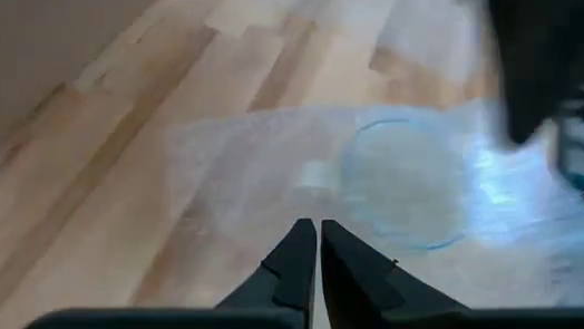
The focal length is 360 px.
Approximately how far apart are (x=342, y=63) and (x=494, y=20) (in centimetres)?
25.7

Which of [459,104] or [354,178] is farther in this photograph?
[459,104]

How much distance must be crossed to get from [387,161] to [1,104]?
320mm

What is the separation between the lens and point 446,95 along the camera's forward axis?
16.36 inches

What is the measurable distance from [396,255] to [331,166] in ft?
0.320

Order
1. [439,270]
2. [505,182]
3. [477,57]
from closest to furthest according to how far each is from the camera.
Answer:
[439,270], [505,182], [477,57]

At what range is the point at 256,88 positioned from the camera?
1.185ft

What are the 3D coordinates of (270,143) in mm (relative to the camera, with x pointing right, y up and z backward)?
(-20, 19, -335)

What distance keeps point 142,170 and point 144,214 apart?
0.129 ft

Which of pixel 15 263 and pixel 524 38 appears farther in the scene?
pixel 15 263

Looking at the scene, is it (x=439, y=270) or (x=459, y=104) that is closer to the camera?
(x=439, y=270)

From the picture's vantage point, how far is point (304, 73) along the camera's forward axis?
1.264 ft

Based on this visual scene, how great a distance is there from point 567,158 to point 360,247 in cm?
44.1

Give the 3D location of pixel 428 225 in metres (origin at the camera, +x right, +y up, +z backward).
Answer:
(0.125, -0.056, -0.330)

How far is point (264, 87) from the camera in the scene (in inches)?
14.34

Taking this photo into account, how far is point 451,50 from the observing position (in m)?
0.452

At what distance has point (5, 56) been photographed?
23.7cm

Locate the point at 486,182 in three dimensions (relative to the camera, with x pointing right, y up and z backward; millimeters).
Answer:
(199, -18, -369)

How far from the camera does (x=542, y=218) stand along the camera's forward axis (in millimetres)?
362

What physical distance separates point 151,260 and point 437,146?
0.294 metres

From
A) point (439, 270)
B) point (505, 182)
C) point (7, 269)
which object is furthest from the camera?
point (505, 182)

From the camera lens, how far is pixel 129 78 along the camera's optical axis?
334 mm

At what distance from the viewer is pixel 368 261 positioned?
7.6cm
